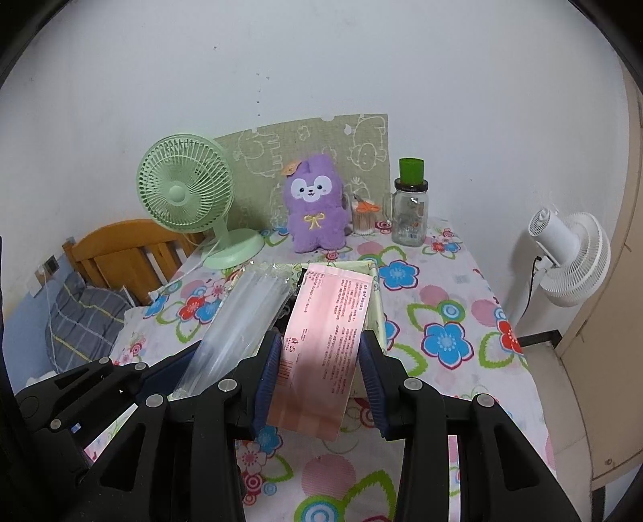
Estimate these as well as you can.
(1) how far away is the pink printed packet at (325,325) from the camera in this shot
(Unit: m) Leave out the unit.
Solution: 0.123
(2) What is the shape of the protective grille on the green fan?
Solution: The grille on the green fan is round.
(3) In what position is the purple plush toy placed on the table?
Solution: Upright, against the backdrop
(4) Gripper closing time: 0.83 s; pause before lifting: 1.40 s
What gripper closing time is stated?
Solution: 0.83 s
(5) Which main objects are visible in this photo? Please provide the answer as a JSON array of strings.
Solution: ["green fan", "white fan", "purple plush toy", "glass jar with green lid", "pink printed packet", "clear plastic pack", "floral tablecloth", "wooden chair or headboard", "plaid pillow", "black gripper"]
